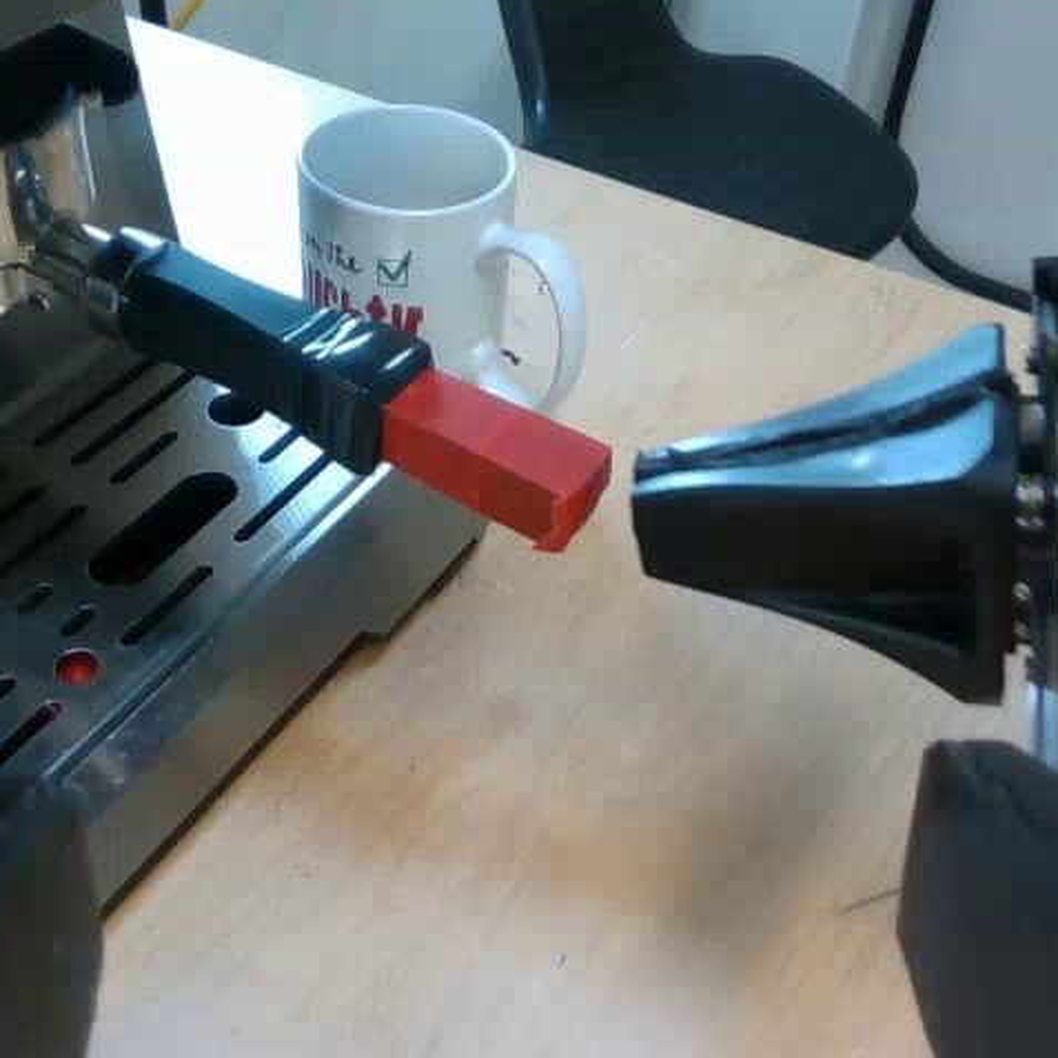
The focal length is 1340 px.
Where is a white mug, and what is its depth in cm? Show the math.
Location: (411, 236)
Endpoints: (297, 163), (585, 306)
Size in pixels = sqrt((585 - 297)^2 + (306 - 163)^2) = 322 px
Physical size: about 11.5 cm
Depth = focal length * physical size / size in pixels = 1340 * 11.5 / 322 = 47.9 cm
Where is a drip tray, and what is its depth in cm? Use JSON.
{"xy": [96, 608], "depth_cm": 37.3}
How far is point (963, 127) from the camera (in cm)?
135.4
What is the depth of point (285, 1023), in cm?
34.9
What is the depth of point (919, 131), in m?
1.382
